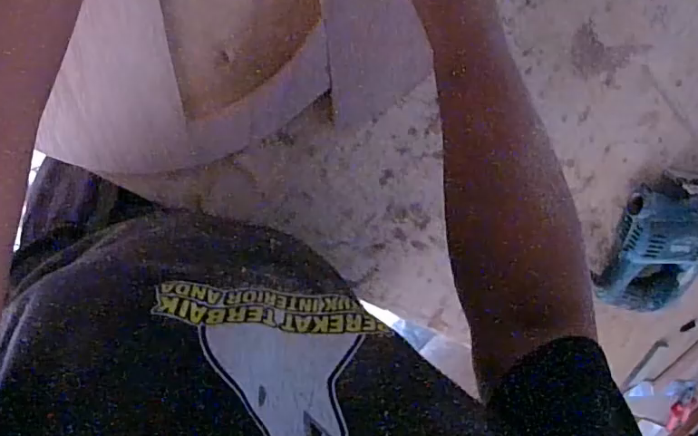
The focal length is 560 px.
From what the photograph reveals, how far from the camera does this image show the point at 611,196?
0.65 metres

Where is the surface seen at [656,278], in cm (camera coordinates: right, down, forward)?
(43.0, 9.4, 68.4)

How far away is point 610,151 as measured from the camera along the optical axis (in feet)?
2.02

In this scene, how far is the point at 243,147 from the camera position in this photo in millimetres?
487

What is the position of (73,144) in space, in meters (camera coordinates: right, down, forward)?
(-0.236, -0.061, 0.435)

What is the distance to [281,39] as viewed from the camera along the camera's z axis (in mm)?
448

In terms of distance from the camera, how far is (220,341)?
9.83 inches

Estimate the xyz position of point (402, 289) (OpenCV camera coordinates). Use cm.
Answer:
(6.2, 8.1, 63.3)

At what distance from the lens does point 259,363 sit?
0.25 m

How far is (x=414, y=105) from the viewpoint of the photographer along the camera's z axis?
1.683ft

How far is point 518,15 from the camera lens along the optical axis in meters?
0.49

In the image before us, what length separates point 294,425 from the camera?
8.99 inches
